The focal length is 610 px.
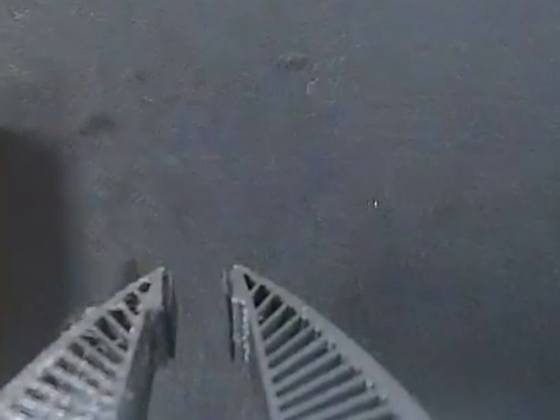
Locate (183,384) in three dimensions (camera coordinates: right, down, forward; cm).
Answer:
(-3.2, 5.7, 19.9)

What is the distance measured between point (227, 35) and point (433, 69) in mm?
91

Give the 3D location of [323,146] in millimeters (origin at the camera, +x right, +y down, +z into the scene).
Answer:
(17, -25, 245)

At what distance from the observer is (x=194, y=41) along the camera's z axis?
0.905ft

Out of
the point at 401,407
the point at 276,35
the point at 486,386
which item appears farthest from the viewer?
the point at 276,35

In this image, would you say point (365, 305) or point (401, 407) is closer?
point (401, 407)

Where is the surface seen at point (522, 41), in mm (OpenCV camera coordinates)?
(102, -71, 268)

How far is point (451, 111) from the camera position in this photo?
251 mm

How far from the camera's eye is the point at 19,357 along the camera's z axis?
0.674 ft

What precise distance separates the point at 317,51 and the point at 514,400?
157 mm

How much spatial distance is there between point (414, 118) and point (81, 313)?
14.8cm

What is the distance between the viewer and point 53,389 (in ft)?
0.31

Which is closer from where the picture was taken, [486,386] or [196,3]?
[486,386]

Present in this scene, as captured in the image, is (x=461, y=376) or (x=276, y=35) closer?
(x=461, y=376)

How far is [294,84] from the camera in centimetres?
26.1

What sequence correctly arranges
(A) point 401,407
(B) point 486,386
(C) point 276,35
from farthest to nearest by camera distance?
1. (C) point 276,35
2. (B) point 486,386
3. (A) point 401,407

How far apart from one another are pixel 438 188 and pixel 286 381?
0.15 meters

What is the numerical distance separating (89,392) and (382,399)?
45mm

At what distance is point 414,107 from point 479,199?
4.7cm

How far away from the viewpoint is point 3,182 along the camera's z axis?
0.793 ft

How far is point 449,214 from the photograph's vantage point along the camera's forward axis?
0.23m

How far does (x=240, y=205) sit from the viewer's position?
0.762 feet

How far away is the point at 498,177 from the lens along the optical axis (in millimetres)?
234
